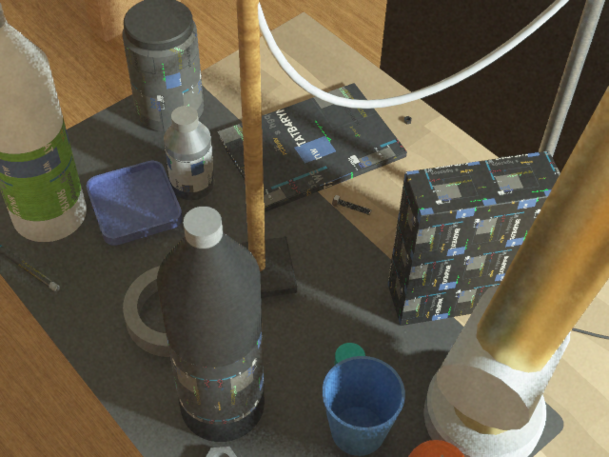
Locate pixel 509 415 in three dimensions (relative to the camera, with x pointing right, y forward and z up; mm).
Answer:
(185, 868, -169)

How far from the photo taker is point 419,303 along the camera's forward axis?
3.393 feet

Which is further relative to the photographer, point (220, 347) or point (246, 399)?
point (246, 399)

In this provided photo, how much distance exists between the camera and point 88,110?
227.0 centimetres

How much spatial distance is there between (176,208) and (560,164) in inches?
23.86

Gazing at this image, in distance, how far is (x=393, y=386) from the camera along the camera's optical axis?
94.4 cm

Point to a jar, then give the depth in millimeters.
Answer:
(162, 60), 1131 millimeters

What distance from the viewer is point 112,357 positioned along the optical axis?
3.398 feet

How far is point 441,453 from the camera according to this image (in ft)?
3.002

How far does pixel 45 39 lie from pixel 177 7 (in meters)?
1.376

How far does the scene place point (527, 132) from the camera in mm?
1450

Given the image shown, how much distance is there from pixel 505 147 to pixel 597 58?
0.271 meters

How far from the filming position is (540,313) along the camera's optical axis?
0.764 metres

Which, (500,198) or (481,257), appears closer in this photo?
(500,198)

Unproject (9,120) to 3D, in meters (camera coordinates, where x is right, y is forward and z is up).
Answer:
(-0.296, 0.964, 0.108)

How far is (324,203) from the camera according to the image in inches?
46.04

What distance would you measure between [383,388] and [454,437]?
8.3cm

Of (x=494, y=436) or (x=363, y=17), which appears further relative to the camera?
(x=363, y=17)

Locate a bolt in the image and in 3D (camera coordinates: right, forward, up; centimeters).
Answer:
(350, 206), at (5.5, 115.7, 2.7)
